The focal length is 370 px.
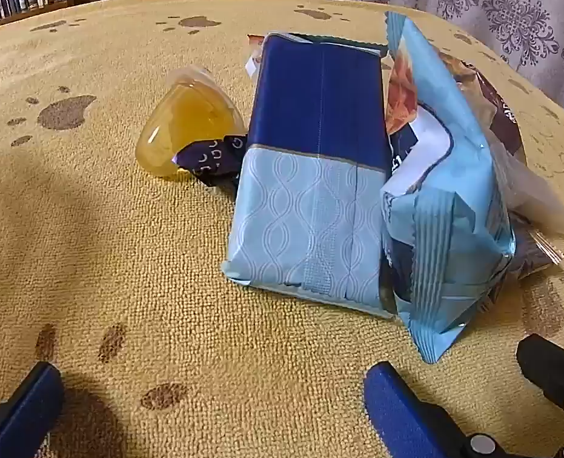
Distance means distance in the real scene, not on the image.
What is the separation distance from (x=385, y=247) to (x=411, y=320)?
0.032 metres

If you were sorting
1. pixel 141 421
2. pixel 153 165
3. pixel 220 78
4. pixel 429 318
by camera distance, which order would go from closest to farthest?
pixel 141 421, pixel 429 318, pixel 153 165, pixel 220 78

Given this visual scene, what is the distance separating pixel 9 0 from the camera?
1.039 metres

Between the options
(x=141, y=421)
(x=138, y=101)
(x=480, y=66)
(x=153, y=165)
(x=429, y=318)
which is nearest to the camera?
(x=141, y=421)

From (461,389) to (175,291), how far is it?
4.36 inches

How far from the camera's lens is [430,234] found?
3.75 inches

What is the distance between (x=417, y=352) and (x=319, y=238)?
0.055 metres

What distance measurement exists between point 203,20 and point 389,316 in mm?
339

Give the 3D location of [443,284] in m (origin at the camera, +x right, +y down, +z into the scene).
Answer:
(0.050, 0.015, 0.106)

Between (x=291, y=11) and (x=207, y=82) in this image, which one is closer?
(x=207, y=82)

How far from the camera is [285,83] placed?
143mm

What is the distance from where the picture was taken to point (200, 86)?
159mm

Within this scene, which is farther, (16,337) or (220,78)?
(220,78)

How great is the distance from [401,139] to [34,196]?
0.161 m

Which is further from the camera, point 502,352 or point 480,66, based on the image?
point 480,66

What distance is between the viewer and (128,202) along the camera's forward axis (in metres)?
0.152

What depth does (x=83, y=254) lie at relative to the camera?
13.1cm

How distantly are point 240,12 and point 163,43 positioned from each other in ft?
0.419

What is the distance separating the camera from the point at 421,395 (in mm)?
113

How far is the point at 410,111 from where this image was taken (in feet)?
0.402

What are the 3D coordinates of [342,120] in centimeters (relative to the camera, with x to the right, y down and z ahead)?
(2.4, -4.1, 13.8)

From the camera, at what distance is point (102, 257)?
5.17 inches

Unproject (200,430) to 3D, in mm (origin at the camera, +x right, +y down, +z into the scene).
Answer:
(-22, 59, 96)
